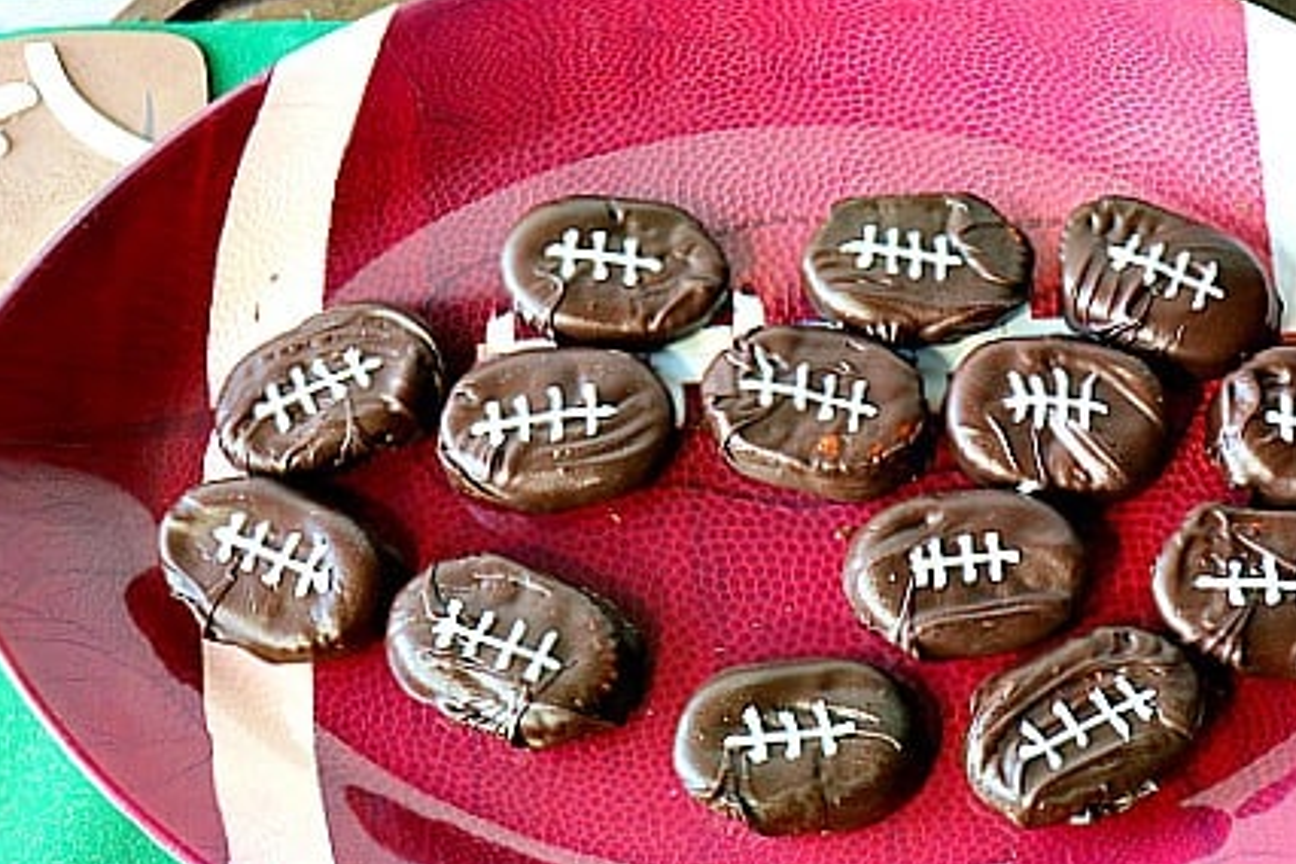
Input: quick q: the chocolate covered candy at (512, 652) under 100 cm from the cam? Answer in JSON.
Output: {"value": true}
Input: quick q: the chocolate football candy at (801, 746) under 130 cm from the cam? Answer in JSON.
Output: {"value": true}
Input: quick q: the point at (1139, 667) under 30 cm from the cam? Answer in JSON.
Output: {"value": false}
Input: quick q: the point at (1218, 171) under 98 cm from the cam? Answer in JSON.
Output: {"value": true}
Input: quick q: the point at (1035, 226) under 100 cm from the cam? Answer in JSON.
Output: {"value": true}
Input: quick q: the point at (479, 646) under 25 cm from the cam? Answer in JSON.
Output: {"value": false}
